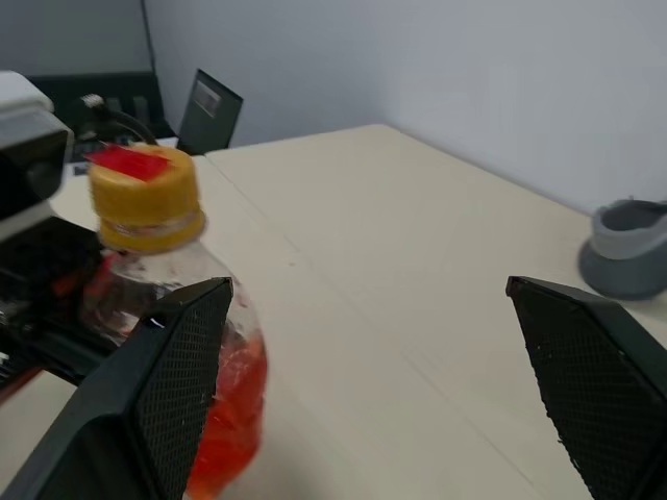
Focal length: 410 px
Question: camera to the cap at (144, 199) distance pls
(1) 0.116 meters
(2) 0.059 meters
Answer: (1) 0.116 meters

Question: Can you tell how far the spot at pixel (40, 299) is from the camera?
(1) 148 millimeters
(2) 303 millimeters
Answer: (1) 148 millimeters

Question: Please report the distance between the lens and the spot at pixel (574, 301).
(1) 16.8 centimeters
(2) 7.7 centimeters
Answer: (2) 7.7 centimeters

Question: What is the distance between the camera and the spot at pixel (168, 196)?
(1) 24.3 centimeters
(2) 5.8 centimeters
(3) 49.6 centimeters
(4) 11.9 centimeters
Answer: (4) 11.9 centimeters

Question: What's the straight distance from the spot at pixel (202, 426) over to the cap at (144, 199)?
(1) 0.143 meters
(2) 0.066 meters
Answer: (2) 0.066 meters

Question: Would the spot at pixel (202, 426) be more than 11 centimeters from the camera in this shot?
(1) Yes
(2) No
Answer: (2) No

